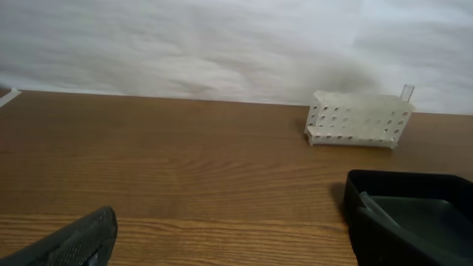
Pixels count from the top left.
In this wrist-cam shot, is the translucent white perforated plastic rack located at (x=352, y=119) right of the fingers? Yes.
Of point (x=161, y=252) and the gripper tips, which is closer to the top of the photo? The gripper tips.
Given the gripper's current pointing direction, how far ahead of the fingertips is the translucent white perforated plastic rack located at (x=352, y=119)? About 355 mm.
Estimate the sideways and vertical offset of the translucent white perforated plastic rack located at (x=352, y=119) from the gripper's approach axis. 219 mm right, 102 mm down.
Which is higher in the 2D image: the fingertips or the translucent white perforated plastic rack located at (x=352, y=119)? The translucent white perforated plastic rack located at (x=352, y=119).
